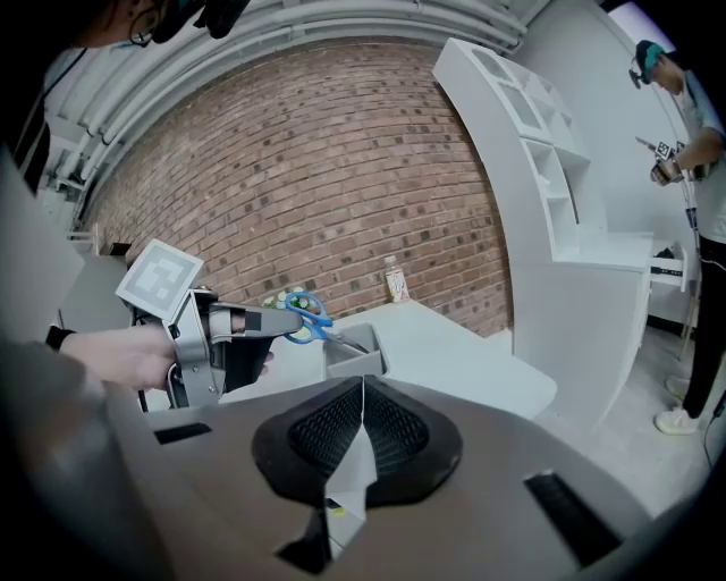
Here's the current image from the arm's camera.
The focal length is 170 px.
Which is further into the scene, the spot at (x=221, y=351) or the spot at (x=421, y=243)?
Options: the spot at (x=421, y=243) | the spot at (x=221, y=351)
the spot at (x=421, y=243)
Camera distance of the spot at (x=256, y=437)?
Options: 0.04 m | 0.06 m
0.04 m
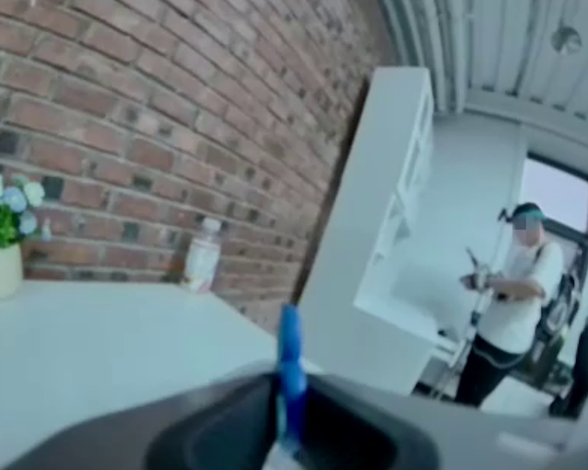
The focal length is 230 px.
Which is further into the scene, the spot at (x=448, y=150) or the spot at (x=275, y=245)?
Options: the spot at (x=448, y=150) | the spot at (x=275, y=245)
the spot at (x=448, y=150)
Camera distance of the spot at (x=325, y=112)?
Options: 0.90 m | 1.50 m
0.90 m
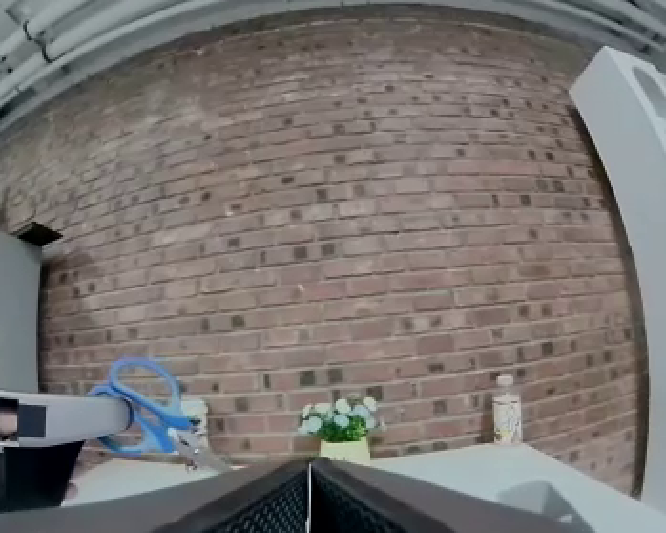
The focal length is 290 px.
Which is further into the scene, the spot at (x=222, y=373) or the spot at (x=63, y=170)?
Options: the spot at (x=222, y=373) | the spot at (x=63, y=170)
the spot at (x=63, y=170)
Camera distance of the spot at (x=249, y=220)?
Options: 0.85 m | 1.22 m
0.85 m
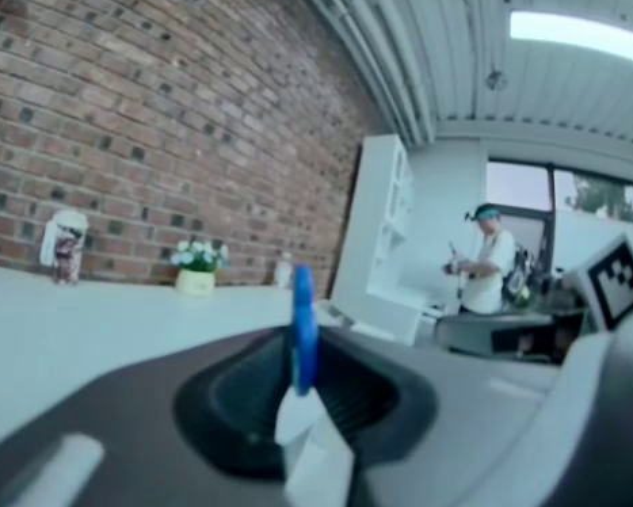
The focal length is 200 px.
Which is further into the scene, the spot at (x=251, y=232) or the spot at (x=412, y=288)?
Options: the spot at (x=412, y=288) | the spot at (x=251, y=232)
the spot at (x=412, y=288)
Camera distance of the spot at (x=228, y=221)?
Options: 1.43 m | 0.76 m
0.76 m
